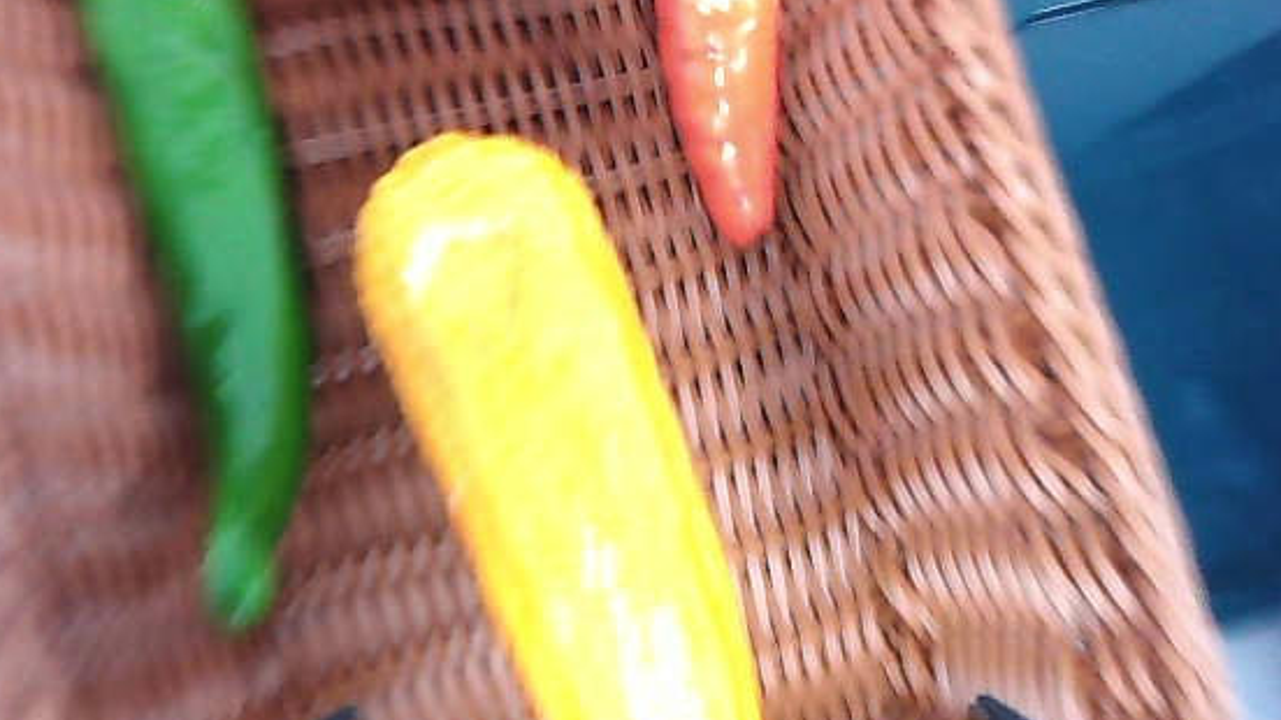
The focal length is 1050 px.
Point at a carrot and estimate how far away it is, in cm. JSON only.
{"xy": [718, 59], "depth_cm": 22.5}
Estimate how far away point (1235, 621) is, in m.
0.259
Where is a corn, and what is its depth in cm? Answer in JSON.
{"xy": [565, 502], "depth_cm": 18.9}
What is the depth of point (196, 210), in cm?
20.7
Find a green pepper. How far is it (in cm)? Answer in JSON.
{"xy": [203, 245], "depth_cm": 20.6}
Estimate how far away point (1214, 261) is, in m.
0.270
